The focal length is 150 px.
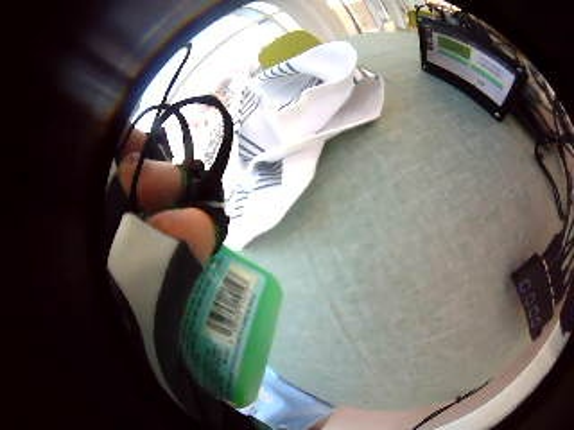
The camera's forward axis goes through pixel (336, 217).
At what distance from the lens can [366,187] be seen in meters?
0.135

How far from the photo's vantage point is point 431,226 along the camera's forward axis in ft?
0.358

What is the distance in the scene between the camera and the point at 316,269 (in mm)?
148

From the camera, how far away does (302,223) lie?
0.527 feet

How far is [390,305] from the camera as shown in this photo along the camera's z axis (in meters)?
0.115

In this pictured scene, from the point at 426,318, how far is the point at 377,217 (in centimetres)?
11.0

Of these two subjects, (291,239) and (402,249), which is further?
(291,239)

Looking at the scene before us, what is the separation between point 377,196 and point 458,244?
0.088 m

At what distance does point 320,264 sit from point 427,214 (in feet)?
0.375

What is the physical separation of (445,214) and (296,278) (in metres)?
0.167

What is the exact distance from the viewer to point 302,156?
0.143 metres

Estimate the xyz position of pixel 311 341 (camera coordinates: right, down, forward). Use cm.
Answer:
(-3.2, 16.0, 14.2)

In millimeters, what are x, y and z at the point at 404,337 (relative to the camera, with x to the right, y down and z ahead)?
(69, 122, 104)

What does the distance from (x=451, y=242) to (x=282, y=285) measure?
0.190m

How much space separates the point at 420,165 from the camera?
116 millimetres

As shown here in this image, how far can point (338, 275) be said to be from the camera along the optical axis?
139 mm

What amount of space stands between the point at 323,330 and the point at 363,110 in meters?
0.257

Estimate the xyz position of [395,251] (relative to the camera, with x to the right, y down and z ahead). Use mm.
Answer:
(52, 31, 120)

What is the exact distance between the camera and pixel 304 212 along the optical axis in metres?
0.161

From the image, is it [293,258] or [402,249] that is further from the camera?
[293,258]
